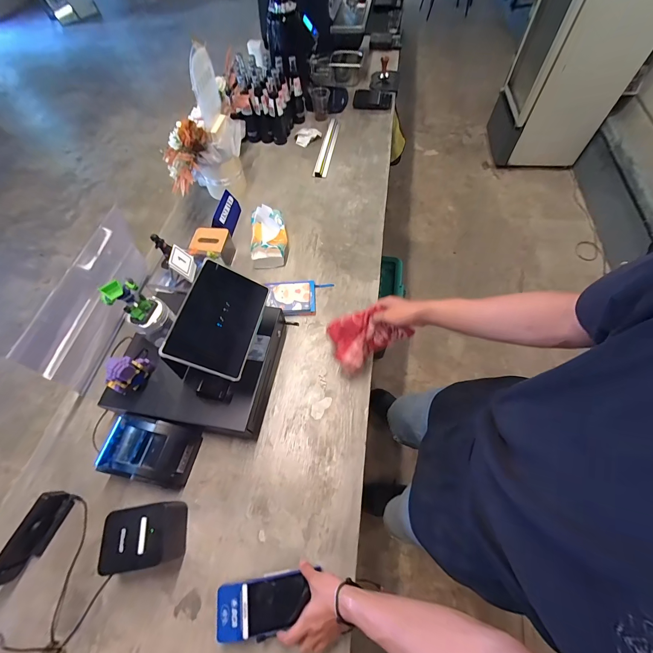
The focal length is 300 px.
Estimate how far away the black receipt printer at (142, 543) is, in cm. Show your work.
Opposite edges: (100, 545), (186, 529)
Actual size ~ 17.9 cm
Apparent size = sqrt((186 - 100)**2 + (545 - 529)**2) = 87 px
Distance = focal length * actual size / apparent size = 300 * 17.9 / 87 = 61.7 cm
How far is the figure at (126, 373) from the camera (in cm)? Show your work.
Opposite edges: (106, 369), (152, 369)
Actual size ~ 10.5 cm
Apparent size = 152 - 106 = 46 px
Distance = focal length * actual size / apparent size = 300 * 10.5 / 46 = 68.5 cm
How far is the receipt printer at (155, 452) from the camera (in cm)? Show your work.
Opposite edges: (106, 439), (194, 462)
Actual size ~ 20.9 cm
Apparent size = sqrt((194 - 106)**2 + (462 - 439)**2) = 91 px
Distance = focal length * actual size / apparent size = 300 * 20.9 / 91 = 68.9 cm
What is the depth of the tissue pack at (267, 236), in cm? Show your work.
Opposite edges: (264, 204), (264, 268)
Actual size ~ 20.9 cm
Apparent size = 268 - 204 = 64 px
Distance = focal length * actual size / apparent size = 300 * 20.9 / 64 = 98.0 cm
